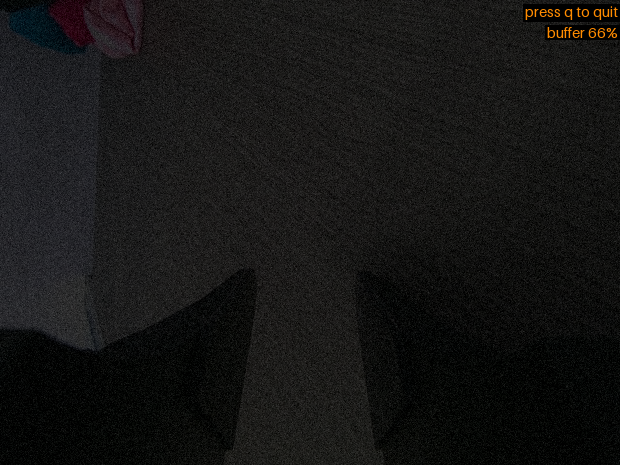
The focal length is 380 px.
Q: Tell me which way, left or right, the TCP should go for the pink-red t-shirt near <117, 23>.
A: Left
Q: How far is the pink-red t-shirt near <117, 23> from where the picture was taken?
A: 14.6 in
